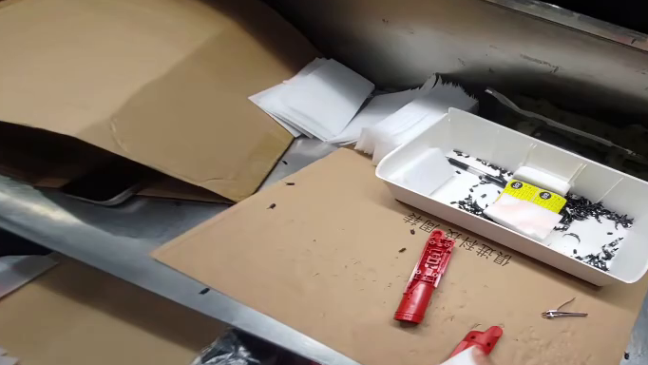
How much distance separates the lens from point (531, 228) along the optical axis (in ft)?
1.14

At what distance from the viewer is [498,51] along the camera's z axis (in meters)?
0.47

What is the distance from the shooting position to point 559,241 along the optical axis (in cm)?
34.9

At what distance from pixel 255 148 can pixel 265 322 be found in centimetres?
32.8

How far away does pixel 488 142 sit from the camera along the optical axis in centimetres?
46.5

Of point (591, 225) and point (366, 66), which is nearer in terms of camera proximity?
point (591, 225)

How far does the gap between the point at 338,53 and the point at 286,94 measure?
18.7 centimetres

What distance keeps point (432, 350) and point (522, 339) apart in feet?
0.35

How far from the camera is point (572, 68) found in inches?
15.44

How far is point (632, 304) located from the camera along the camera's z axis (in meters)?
0.25

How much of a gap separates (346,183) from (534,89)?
347 millimetres

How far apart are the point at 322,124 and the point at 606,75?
1.451 ft

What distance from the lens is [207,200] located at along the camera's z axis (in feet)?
1.82

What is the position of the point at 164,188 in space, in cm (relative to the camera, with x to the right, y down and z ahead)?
(-18.8, 2.1, 57.7)

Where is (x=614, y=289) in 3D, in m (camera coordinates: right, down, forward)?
(0.349, 0.171, 0.274)

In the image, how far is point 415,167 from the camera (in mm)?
446

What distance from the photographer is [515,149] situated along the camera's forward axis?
42.8 centimetres

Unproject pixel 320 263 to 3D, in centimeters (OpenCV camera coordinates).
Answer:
(-1.1, 13.2, 42.7)

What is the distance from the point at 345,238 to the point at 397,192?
115 mm
